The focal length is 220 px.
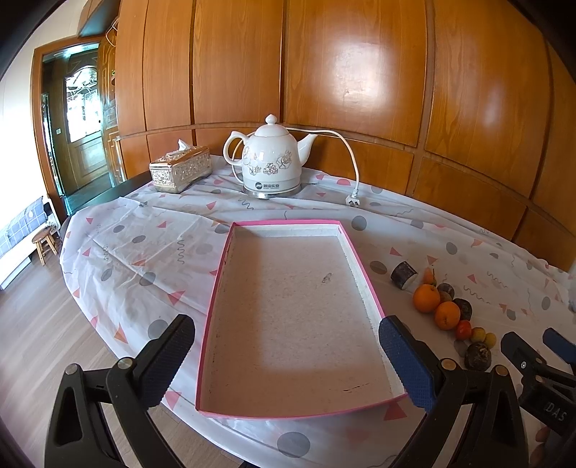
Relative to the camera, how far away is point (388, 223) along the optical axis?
0.413 m

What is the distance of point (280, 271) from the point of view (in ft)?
1.036

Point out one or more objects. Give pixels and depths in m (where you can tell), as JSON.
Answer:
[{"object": "silver tissue box", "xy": [179, 174], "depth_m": 0.548}, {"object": "pink-rimmed tray", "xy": [364, 266]}, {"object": "white floral kettle", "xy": [270, 162], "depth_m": 0.470}]

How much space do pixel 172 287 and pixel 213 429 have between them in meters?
0.199

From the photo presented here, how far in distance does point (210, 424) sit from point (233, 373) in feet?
0.217

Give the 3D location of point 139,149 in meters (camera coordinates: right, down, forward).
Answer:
(-0.799, -0.553, 0.917)

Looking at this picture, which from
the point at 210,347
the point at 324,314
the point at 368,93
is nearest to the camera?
the point at 210,347

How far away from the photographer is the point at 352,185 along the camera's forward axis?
0.547m

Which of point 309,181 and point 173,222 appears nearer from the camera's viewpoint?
point 173,222

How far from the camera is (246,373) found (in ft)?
0.643

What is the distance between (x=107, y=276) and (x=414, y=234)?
0.594m

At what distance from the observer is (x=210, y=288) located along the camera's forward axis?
29.1cm

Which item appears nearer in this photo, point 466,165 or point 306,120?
point 466,165

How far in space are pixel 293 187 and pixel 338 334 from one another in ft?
1.288

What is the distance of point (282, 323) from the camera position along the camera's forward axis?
247 millimetres

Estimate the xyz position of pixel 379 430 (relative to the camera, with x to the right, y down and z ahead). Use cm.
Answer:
(8.9, 17.1, 14.5)

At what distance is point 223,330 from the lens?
23.6 cm

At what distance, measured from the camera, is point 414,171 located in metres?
0.480
